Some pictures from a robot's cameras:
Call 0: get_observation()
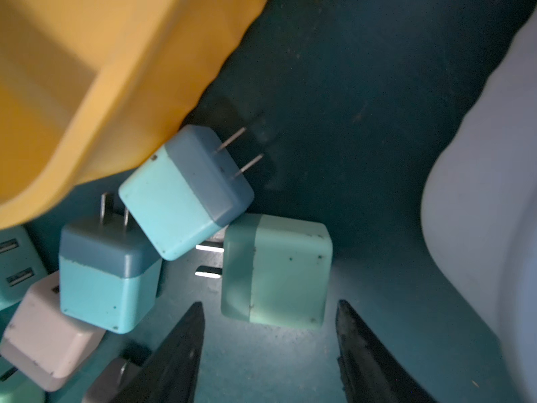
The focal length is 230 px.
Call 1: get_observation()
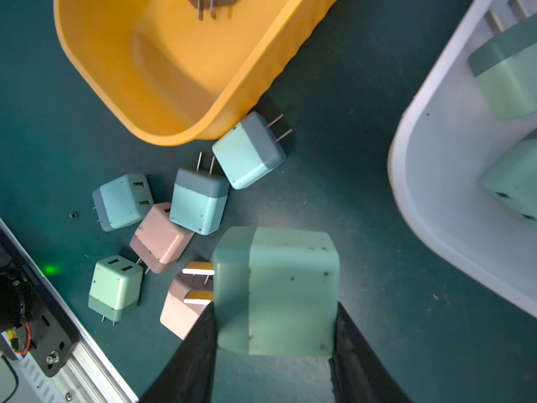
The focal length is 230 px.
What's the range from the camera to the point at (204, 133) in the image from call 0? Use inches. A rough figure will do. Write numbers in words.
Four inches
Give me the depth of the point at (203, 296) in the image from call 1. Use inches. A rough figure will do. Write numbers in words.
Eight inches
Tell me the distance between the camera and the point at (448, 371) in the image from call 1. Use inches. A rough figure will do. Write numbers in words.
Seven inches
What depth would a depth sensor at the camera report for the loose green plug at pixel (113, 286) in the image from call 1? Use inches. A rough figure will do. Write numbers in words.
Nine inches
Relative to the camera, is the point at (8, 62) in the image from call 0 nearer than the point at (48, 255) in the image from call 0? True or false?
True
